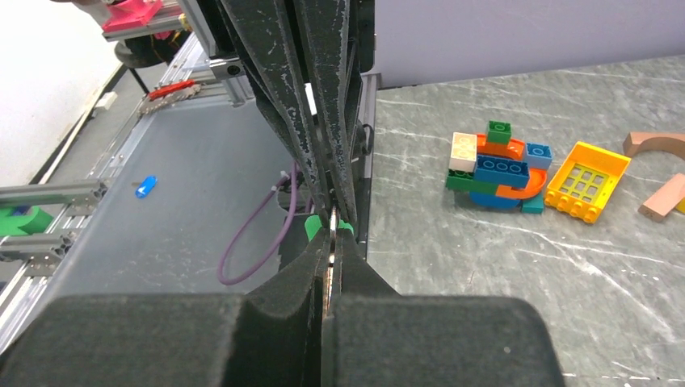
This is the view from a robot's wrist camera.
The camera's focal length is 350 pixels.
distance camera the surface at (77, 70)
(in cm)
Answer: Seen from the camera, the surface at (77, 70) lies at a depth of 243.6 centimeters.
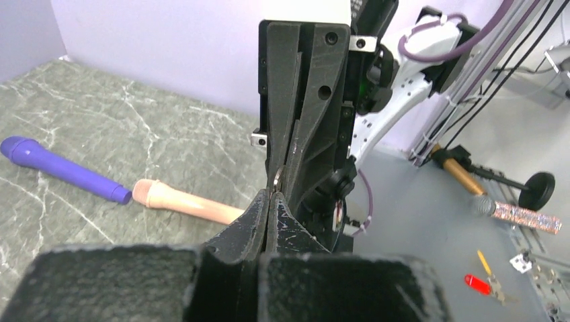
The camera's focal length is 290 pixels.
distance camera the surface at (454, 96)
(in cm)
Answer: Seen from the camera, the surface at (454, 96) lies at a depth of 66.0 centimeters.
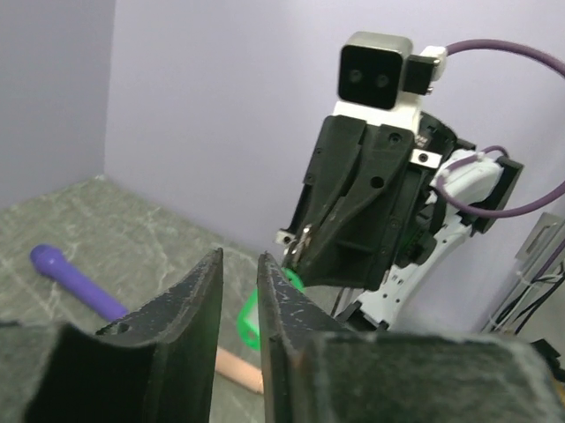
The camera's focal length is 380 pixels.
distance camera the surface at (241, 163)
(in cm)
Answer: Seen from the camera, the surface at (241, 163) lies at a depth of 87.1 centimeters.
